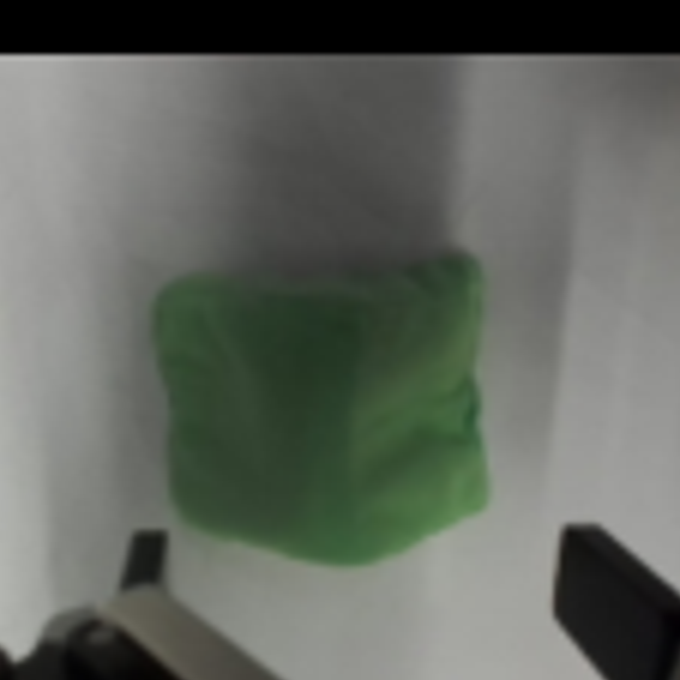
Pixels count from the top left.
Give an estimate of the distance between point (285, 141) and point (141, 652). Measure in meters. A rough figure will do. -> It comes to 0.16 meters.
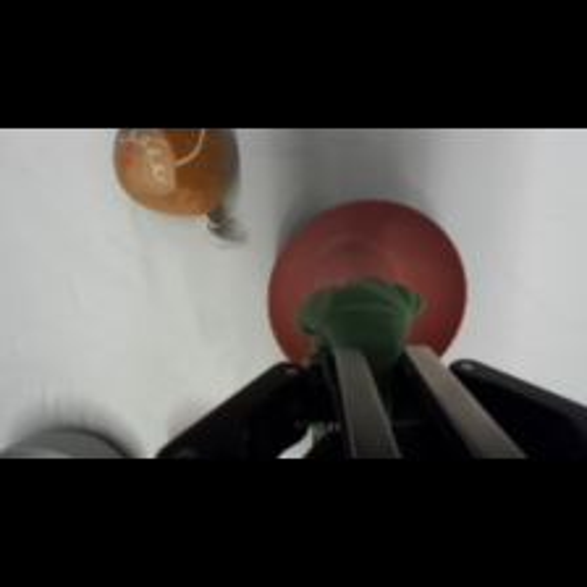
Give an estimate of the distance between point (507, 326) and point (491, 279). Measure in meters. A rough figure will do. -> It comes to 0.06 meters.
